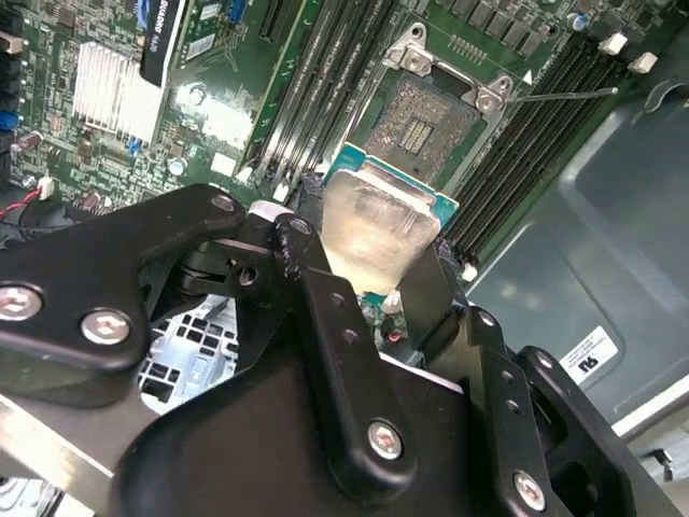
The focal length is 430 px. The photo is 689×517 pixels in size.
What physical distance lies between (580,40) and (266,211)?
0.650 feet

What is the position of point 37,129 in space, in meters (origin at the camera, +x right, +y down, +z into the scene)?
(-0.181, -0.075, 0.250)

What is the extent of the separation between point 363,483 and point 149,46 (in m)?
0.17

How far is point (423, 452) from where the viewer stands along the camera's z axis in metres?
0.07

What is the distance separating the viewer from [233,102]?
0.24 metres

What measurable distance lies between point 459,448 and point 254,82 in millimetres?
215

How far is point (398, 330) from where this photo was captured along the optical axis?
33.0cm

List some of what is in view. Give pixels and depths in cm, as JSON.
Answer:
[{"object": "cpu", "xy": [371, 221], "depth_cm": 14.3}]

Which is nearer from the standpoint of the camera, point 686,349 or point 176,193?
point 176,193

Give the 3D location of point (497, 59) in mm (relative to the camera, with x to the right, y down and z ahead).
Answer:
(82, -104, 224)

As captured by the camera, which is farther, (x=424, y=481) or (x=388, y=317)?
(x=388, y=317)

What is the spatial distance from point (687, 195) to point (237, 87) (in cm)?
22.4

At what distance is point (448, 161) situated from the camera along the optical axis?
25.5 cm

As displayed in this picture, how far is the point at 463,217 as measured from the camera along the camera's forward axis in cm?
27.6

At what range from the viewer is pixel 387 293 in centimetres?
16.2

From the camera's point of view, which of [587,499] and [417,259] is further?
[417,259]

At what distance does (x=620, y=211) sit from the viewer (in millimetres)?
212

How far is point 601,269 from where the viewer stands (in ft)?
0.68
